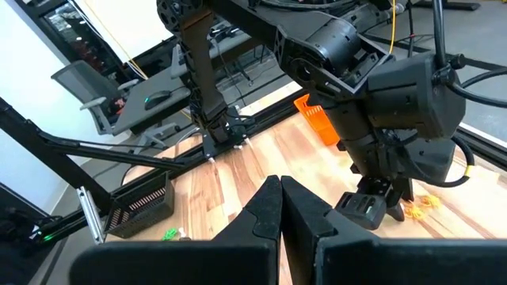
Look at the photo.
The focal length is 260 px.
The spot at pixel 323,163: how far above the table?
about 0 mm

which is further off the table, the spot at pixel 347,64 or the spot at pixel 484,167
the spot at pixel 347,64

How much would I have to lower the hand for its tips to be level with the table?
about 283 mm

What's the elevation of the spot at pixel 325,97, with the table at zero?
about 213 mm

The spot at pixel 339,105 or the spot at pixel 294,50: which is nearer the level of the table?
the spot at pixel 339,105

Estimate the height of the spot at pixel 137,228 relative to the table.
about 17 mm

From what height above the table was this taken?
about 361 mm

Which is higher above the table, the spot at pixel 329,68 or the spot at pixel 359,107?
the spot at pixel 329,68

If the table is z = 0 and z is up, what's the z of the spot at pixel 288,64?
about 255 mm

